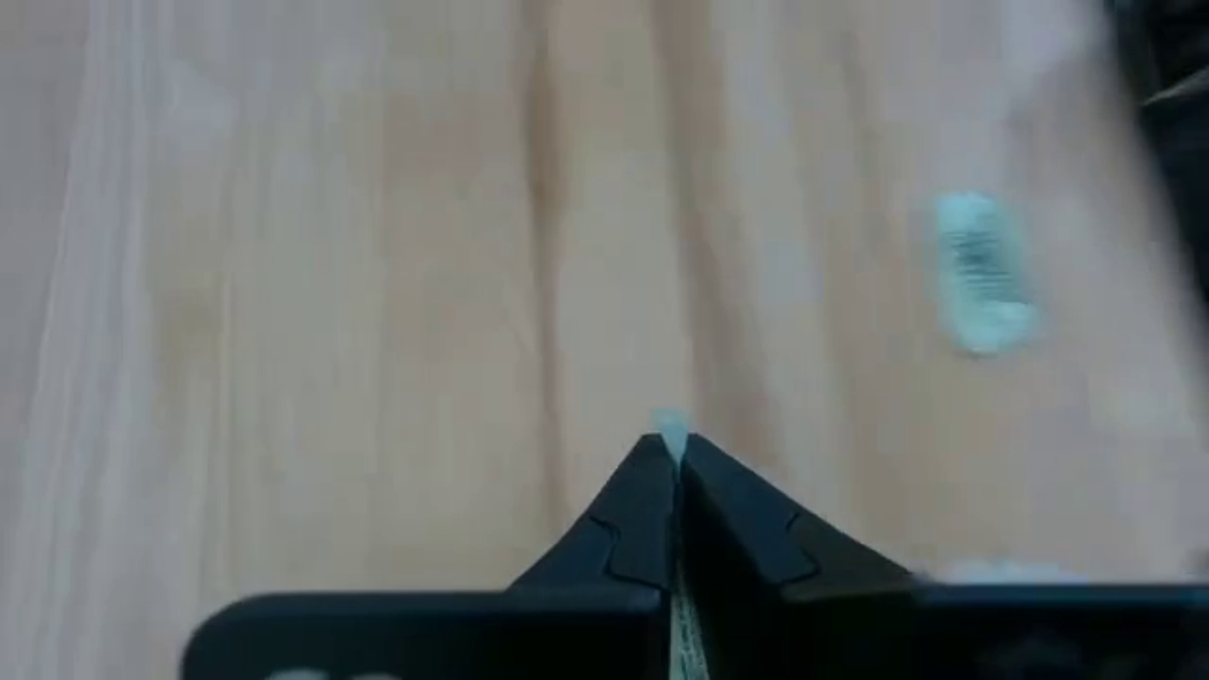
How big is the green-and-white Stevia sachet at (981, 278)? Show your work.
Actual span ≈ 5.7 cm
Endpoints: (962, 193), (998, 351)
Apparent span = sqrt((998 - 962)^2 + (351 - 193)^2) = 162 px
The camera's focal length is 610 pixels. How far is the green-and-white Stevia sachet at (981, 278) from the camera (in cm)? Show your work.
Distance = focal length * actual span / apparent span = 610 * 5.7 / 162 = 21.5 cm
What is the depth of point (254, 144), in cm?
19.1
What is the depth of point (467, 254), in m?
0.189
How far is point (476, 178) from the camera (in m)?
0.196
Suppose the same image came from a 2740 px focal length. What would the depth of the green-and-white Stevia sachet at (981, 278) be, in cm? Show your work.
Distance = focal length * actual span / apparent span = 2740 * 5.7 / 162 = 96.4 cm
